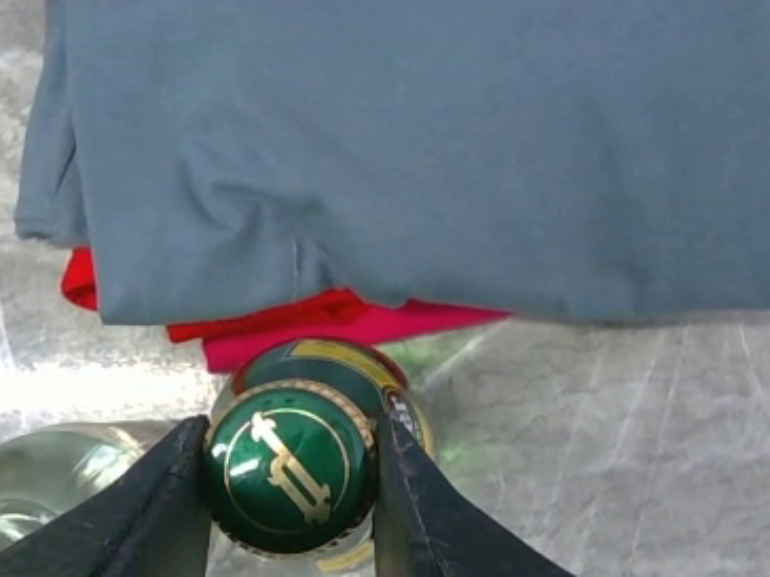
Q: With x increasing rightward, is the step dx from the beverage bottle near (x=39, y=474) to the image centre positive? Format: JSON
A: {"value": "yes"}
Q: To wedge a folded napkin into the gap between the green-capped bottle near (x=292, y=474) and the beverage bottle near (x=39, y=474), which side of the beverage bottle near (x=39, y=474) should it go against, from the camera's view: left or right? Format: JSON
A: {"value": "right"}
